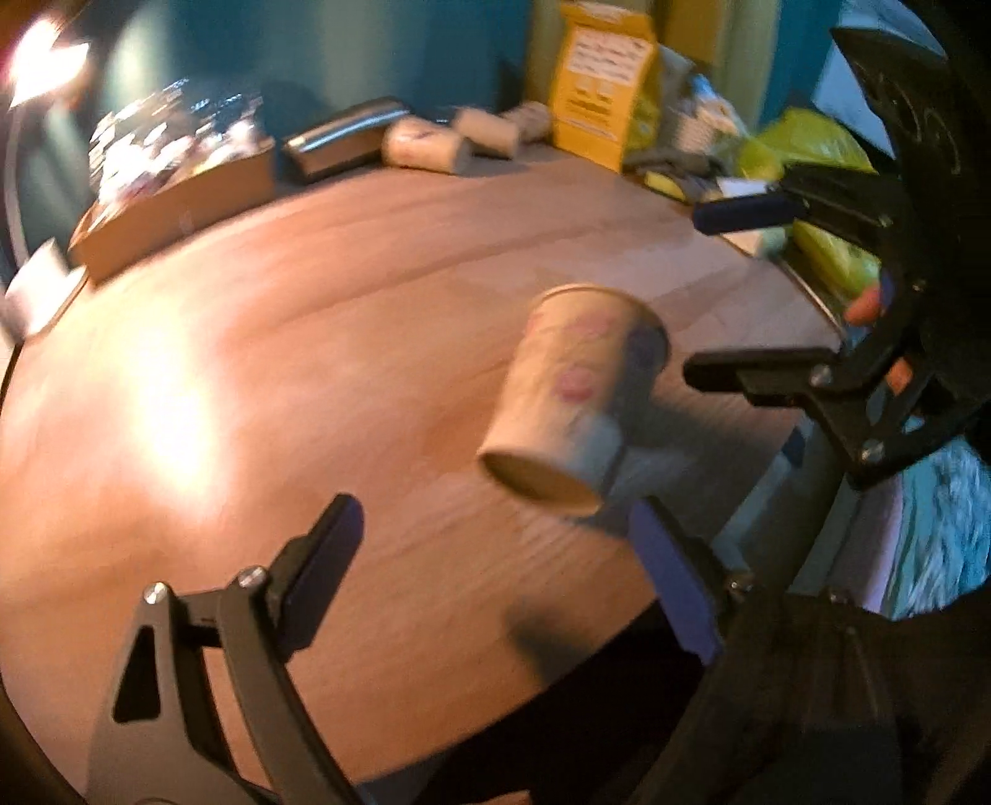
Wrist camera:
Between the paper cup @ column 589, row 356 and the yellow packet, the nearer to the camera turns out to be the paper cup.
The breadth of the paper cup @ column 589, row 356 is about 5.6 cm.
